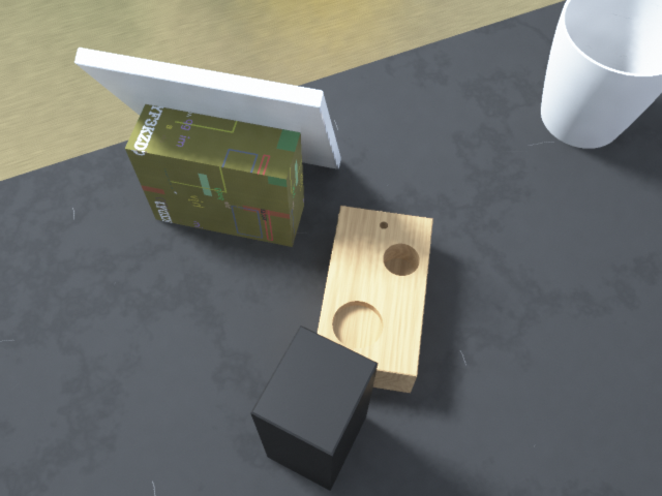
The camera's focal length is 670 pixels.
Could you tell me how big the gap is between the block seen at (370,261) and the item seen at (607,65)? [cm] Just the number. 12
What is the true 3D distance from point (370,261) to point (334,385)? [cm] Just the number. 11
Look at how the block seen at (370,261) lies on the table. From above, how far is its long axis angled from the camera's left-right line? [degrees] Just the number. 81
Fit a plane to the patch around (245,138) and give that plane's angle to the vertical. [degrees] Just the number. 90
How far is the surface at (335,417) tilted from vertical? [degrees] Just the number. 90
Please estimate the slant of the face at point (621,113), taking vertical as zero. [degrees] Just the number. 8
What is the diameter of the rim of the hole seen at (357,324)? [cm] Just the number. 3
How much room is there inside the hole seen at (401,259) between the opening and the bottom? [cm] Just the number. 2
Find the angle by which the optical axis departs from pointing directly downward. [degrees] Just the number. 28
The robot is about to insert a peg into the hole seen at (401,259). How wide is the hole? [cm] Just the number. 2
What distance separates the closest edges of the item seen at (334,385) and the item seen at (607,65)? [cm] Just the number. 22
